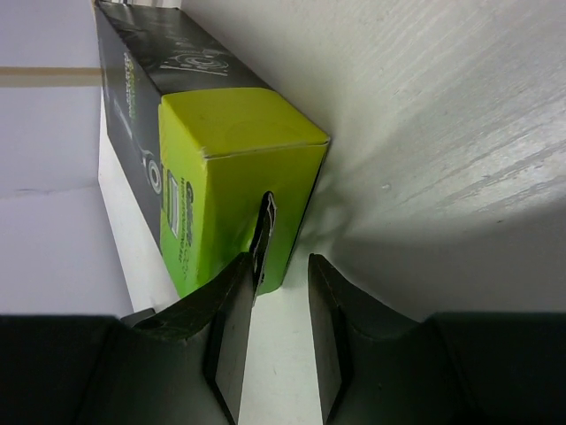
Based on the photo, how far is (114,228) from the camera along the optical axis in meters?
0.844

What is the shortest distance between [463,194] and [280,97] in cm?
9.1

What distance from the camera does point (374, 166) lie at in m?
0.122

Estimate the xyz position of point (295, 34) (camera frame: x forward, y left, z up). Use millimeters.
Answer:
(143, -6, 73)

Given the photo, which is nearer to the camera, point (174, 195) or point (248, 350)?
point (174, 195)

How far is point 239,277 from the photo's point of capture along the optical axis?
112 millimetres

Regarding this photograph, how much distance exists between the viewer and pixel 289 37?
5.78 inches

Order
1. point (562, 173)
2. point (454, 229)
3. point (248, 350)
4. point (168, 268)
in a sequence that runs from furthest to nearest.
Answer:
point (248, 350) > point (168, 268) > point (454, 229) > point (562, 173)

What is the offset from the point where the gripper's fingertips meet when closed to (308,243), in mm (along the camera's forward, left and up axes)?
(16, -16, 4)

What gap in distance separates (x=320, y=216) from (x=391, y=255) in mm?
39

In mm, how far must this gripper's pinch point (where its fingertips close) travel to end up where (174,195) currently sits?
51

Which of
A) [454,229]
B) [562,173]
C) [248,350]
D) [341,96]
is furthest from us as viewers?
[248,350]

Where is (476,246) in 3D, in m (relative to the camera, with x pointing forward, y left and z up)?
(0.097, -0.054, -0.010)

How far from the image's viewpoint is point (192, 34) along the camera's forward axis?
0.204m

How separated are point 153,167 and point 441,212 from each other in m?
0.133

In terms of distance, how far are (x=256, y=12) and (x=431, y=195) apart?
12.1cm

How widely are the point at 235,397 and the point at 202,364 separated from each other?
0.048 metres

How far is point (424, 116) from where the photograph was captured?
10.2 centimetres

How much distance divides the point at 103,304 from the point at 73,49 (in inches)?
24.14

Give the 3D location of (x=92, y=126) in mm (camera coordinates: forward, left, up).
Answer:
(716, 391, 176)

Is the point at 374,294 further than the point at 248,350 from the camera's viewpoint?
No

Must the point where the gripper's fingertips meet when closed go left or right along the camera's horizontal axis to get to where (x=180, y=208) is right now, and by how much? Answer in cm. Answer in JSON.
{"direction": "left", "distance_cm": 4.0}

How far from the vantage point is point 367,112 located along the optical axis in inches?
4.71

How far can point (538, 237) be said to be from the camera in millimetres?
83

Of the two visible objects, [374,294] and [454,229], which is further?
[374,294]

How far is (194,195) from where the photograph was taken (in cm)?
13.1

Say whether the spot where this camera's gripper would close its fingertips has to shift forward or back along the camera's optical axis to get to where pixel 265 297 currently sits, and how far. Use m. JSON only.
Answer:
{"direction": "forward", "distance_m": 0.066}
